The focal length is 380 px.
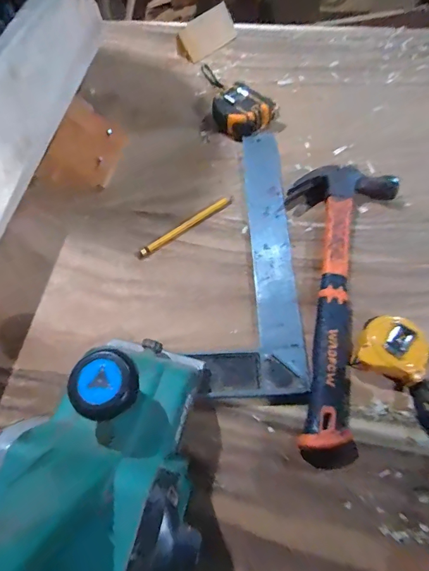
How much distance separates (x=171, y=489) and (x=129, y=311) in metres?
0.21

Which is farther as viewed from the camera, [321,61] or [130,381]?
[321,61]

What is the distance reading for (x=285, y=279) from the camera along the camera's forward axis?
41.3 cm

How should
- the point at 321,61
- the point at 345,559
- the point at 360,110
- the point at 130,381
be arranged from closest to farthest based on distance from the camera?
the point at 130,381, the point at 345,559, the point at 360,110, the point at 321,61

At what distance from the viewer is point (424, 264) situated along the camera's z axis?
0.42m

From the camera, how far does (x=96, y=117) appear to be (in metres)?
0.51

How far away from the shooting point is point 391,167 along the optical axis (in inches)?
19.34

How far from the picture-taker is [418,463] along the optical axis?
33.3 cm

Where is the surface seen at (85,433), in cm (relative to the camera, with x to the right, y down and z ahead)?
(-9.4, 10.8, 27.5)

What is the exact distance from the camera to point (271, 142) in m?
0.51

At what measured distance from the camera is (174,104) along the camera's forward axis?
1.893 ft

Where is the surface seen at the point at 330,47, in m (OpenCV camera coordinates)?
(0.192, -0.395, 0.624)

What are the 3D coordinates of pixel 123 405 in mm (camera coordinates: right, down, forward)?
(-63, 83, 261)

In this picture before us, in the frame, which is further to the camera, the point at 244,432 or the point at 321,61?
the point at 321,61

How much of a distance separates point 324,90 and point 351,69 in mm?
68

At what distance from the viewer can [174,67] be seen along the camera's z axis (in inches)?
24.04

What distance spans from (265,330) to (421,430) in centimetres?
16.9

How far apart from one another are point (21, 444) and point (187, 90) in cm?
53.5

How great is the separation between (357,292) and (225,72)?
0.43 meters

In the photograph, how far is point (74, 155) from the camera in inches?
18.92

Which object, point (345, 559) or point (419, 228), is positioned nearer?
point (345, 559)

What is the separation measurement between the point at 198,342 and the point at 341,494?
0.621 feet

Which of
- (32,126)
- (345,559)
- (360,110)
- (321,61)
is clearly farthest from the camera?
(321,61)
